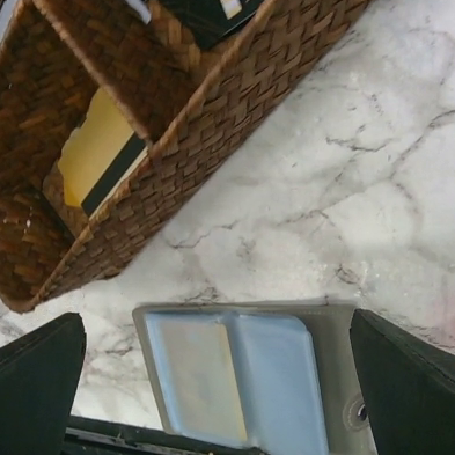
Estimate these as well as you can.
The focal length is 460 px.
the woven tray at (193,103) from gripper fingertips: 8.7 centimeters.
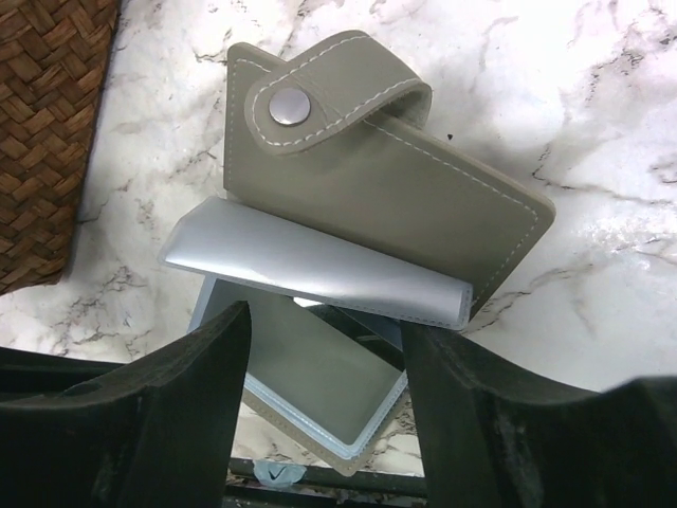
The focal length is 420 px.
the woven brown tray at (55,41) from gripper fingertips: 14.9 centimeters.
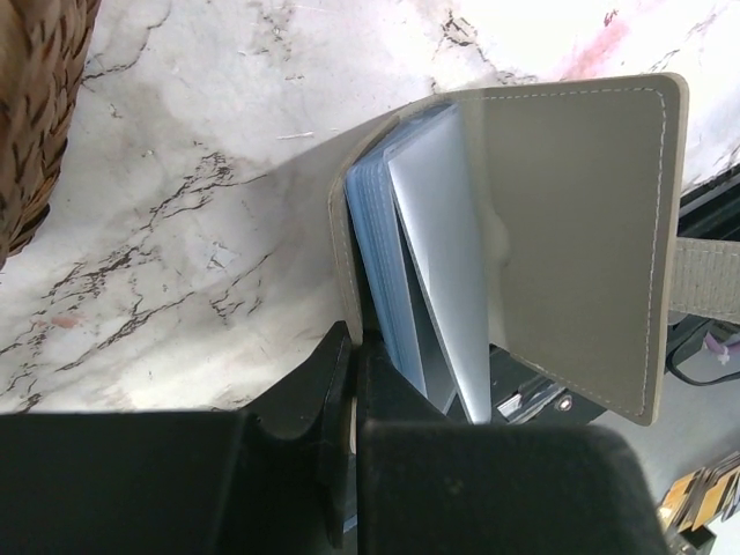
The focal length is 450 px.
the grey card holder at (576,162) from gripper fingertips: 8.5 centimeters.
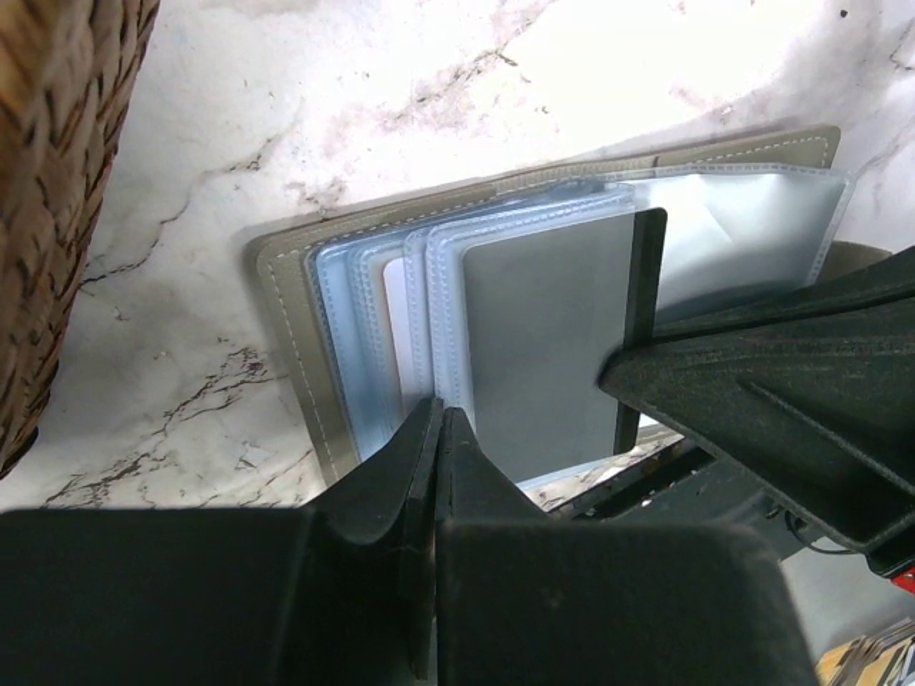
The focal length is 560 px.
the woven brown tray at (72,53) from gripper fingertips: 11.4 centimeters.
